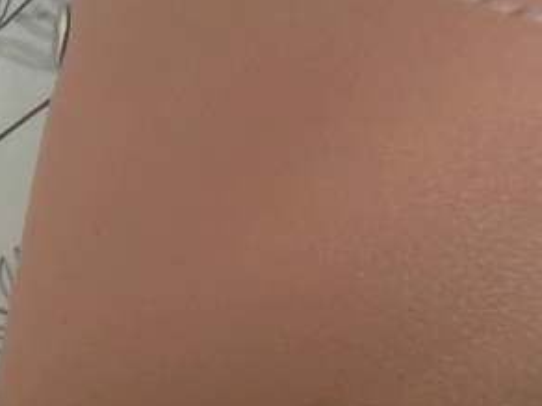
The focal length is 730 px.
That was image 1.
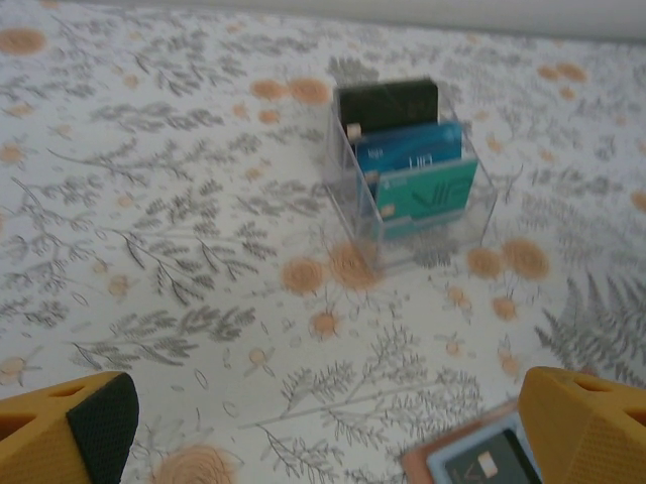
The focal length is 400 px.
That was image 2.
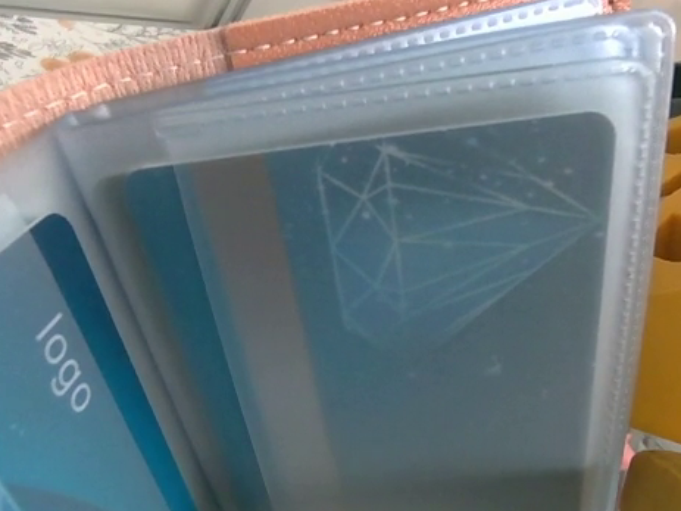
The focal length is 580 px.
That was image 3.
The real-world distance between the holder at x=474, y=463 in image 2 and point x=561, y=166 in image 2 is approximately 0.311 m.
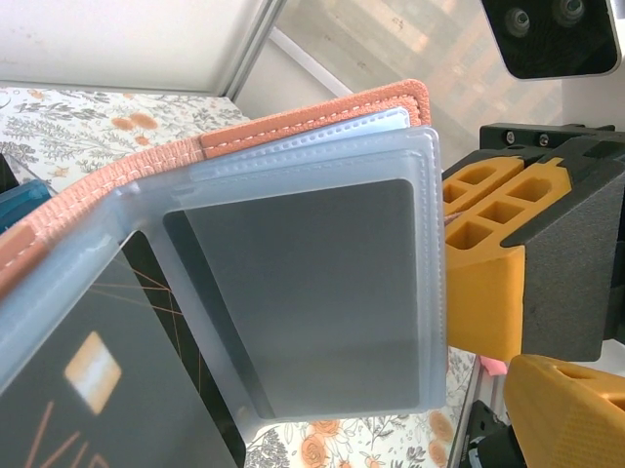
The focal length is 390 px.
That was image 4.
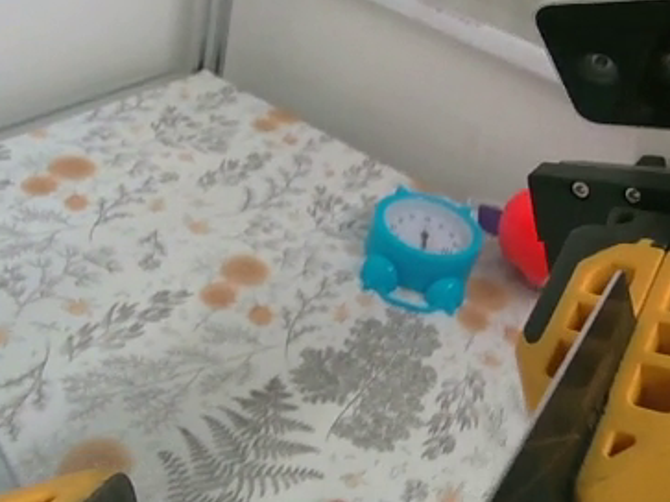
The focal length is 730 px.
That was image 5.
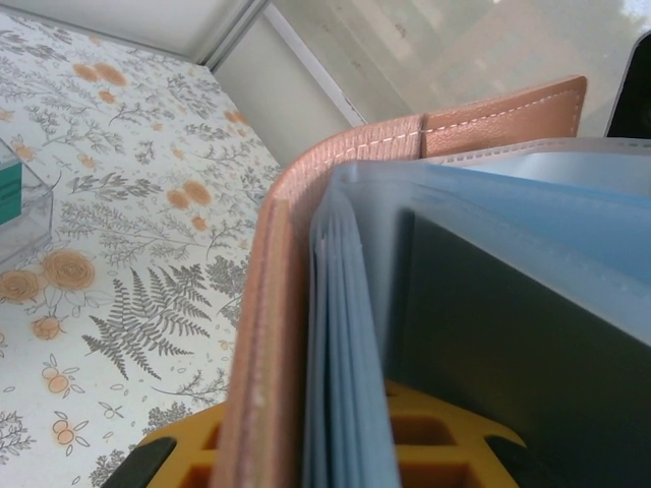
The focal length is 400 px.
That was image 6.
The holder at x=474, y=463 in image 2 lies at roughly 0.226 m from the camera.
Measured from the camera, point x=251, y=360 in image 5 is 0.550 m away.
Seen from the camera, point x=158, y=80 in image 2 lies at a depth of 0.361 m.
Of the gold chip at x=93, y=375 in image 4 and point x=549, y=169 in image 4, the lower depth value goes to the gold chip at x=93, y=375 in image 4.
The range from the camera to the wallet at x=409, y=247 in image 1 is 0.068 m.
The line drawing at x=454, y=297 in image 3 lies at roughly 0.075 m from the camera.
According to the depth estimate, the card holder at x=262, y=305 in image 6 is 0.061 m from the camera.
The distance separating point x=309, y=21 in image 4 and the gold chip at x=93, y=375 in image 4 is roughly 0.875 m.
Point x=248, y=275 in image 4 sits 0.095 m from the camera.
